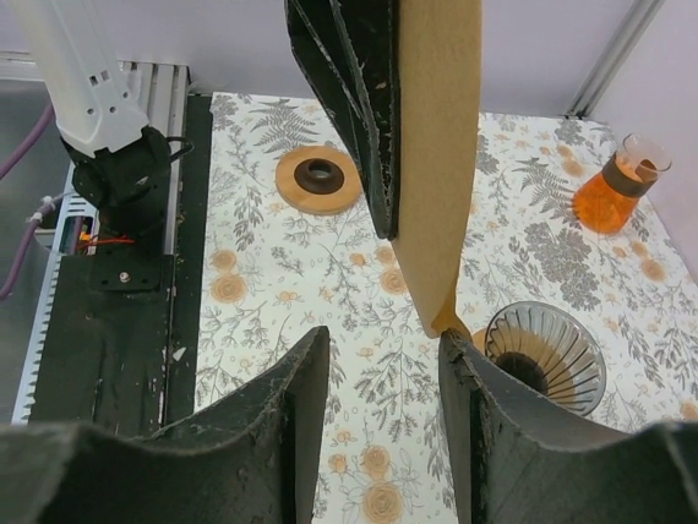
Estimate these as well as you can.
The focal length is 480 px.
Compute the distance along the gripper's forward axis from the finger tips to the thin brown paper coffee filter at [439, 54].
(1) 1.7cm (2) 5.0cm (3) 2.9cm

3

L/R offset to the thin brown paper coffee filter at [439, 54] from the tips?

Right by 1.4cm

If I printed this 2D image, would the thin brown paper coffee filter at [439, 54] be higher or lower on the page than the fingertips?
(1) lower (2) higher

2

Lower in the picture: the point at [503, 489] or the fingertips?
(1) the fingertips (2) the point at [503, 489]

2

